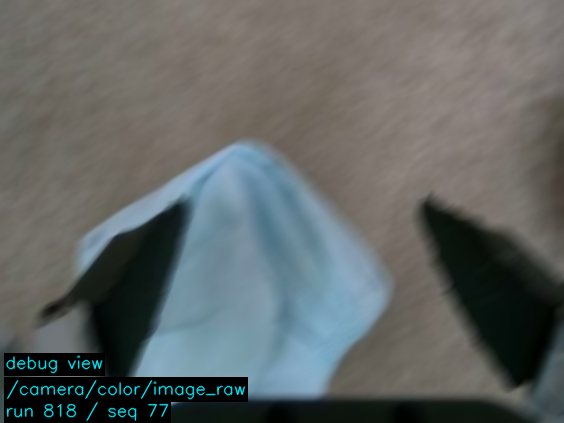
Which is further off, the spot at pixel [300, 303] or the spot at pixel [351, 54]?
The spot at pixel [351, 54].
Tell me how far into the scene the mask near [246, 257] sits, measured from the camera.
14.0 cm.
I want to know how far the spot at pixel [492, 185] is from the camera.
17.0 cm.
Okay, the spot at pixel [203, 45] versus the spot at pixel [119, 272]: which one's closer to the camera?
The spot at pixel [119, 272].
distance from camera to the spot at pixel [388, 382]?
15.8 cm.
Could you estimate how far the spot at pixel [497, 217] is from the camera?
16.8 cm.
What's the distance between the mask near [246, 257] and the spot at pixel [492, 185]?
14.9 cm.
